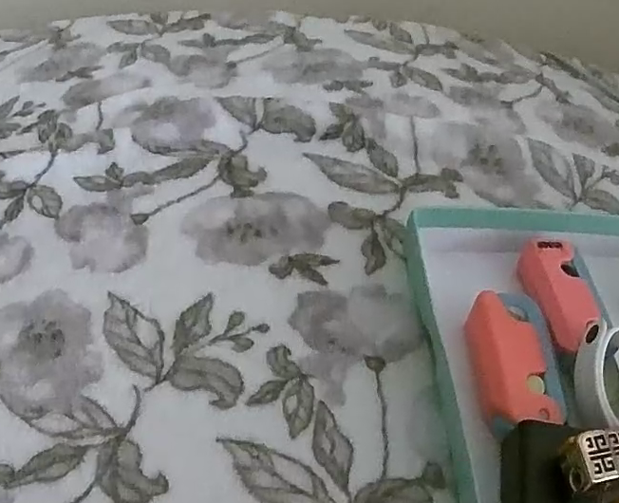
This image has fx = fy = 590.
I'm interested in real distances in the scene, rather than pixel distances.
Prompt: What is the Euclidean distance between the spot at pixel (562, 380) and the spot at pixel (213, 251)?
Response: roughly 0.190 metres

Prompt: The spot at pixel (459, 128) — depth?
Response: roughly 0.378 metres

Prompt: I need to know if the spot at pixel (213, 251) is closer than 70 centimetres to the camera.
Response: yes

